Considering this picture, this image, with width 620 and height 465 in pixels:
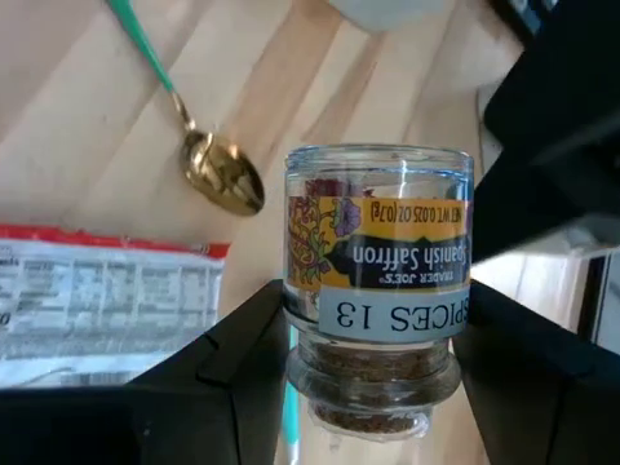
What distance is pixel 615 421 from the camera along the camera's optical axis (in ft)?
0.16

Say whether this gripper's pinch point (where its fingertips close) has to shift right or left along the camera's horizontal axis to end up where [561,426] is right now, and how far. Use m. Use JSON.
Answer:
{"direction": "right", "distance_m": 0.019}

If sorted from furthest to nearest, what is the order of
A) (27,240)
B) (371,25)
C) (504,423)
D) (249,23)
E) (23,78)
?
1. (371,25)
2. (249,23)
3. (23,78)
4. (27,240)
5. (504,423)

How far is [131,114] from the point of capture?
0.26m

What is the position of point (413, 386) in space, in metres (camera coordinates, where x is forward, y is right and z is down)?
(0.080, 0.020, 0.029)

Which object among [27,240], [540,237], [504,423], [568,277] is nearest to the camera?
[504,423]

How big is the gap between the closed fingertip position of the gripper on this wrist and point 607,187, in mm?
102

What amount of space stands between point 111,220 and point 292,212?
7.68 inches

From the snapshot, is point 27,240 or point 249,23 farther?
point 249,23

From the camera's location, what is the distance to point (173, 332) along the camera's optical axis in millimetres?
232

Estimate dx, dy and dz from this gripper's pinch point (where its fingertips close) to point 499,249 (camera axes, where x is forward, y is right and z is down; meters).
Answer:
(0.031, 0.047, -0.012)

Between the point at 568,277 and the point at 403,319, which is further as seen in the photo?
the point at 568,277

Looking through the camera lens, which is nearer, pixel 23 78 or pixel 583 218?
pixel 583 218

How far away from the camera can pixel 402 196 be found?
0.244 feet

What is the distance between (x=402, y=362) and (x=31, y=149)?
0.23 metres

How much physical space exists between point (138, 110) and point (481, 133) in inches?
12.84

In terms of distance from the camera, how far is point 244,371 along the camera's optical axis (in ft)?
0.22

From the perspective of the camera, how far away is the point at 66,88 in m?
0.24

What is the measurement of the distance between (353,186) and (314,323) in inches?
1.07

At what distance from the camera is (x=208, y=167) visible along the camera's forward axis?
25.7 centimetres

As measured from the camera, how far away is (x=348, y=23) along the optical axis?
34.6 cm

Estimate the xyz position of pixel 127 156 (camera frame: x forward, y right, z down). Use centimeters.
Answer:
(25.4, -10.7, -4.4)

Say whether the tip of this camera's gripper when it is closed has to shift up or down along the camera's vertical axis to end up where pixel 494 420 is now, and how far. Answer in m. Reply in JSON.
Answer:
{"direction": "down", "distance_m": 0.018}

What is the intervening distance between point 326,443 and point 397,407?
0.27m

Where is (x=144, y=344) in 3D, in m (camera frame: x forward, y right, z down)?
(0.225, -0.086, 0.058)

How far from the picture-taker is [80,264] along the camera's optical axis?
0.22 metres

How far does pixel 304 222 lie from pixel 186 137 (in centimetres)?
21.1
